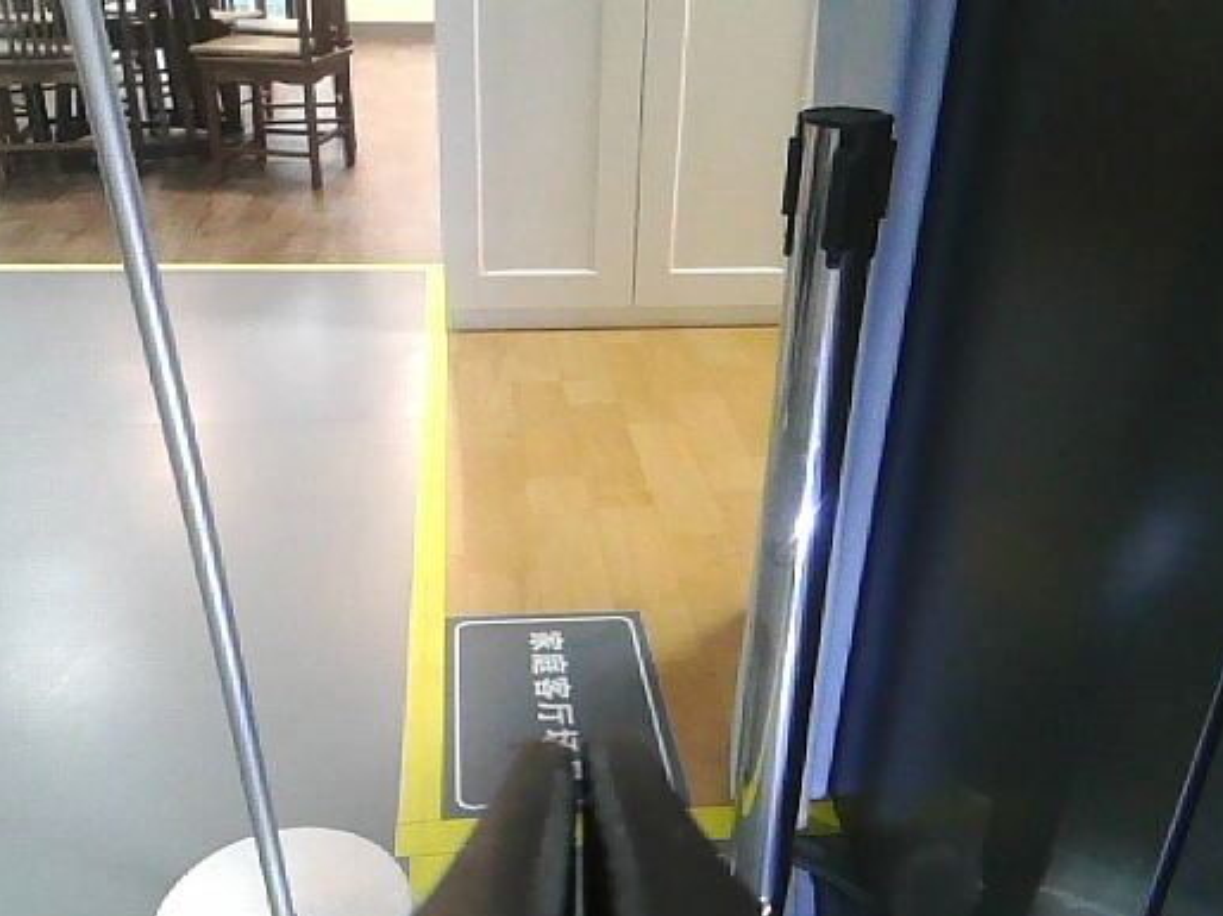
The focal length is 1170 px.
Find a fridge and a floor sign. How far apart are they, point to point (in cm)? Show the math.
Fridge: at (1079, 524), depth: about 82.6 cm
Floor sign: at (555, 714), depth: about 159.4 cm
Gap in the image plane: about 45.9 cm
Depth gap = 159.4 - 82.6 = 76.8 cm
Total distance = sqrt(gap in the image plane^2 + depth gap^2) = sqrt(45.9^2 + 76.8^2) = 89.5 cm
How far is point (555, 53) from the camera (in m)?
2.71
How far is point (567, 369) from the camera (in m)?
2.74
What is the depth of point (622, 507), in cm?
213.7
